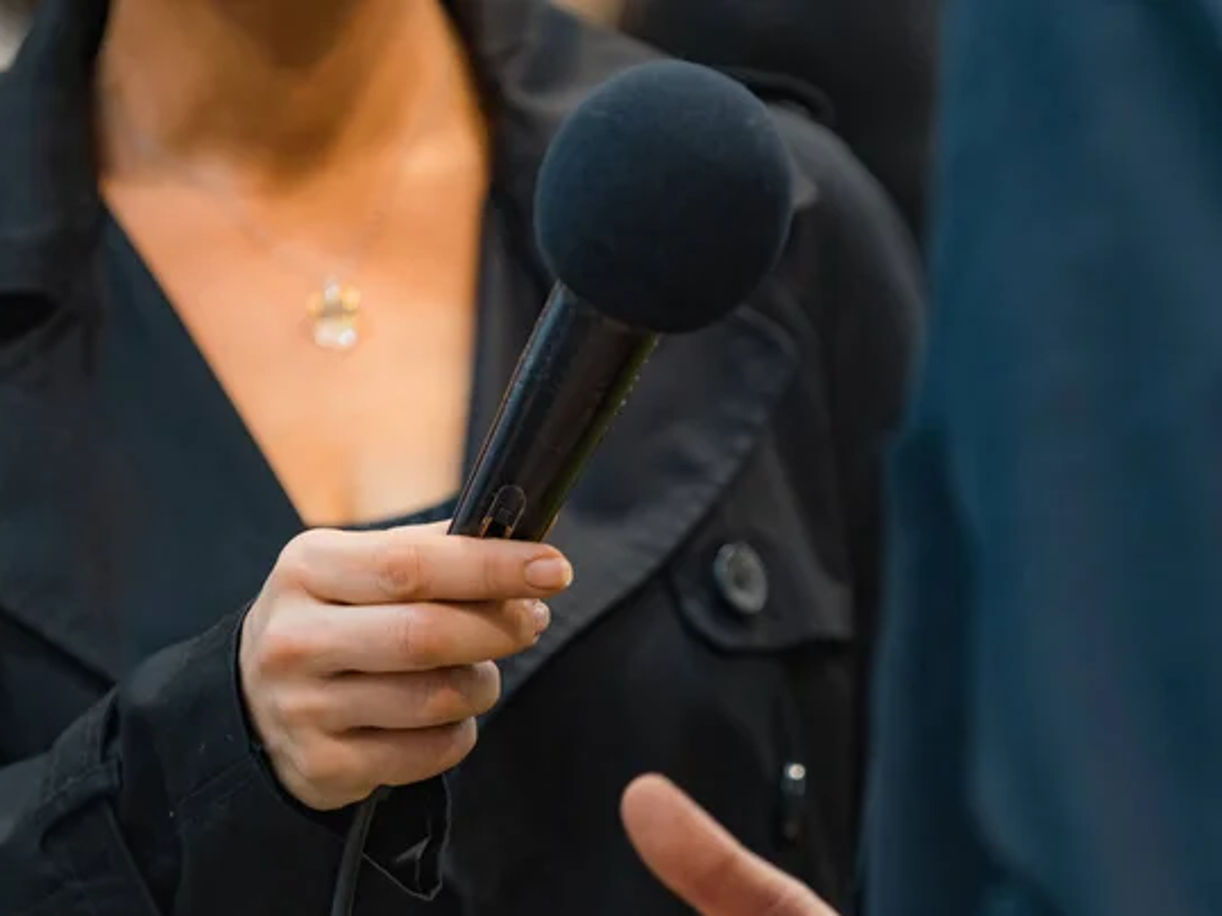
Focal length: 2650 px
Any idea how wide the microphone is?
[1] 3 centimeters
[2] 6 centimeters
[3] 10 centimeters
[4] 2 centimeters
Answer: [2]
